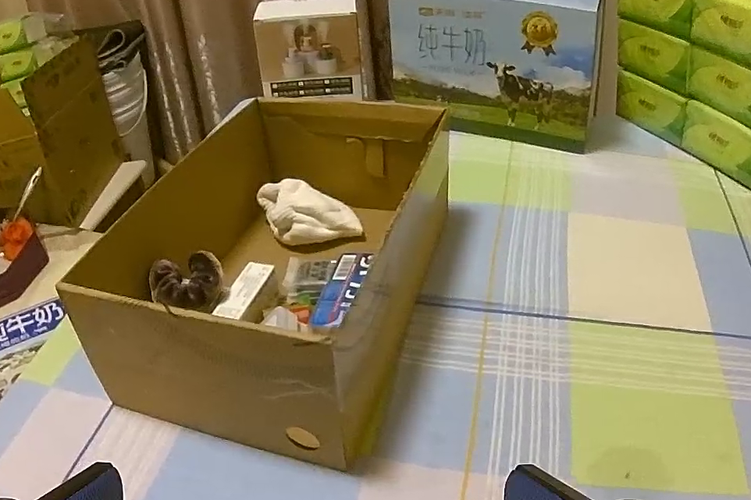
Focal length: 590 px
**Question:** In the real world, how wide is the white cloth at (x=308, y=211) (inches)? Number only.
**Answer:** 3.4

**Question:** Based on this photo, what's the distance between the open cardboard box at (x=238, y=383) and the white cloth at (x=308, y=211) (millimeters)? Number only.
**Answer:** 262

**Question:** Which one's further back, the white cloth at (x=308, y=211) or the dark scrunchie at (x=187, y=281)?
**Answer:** white cloth

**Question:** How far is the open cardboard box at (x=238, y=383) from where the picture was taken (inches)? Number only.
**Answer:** 14.8

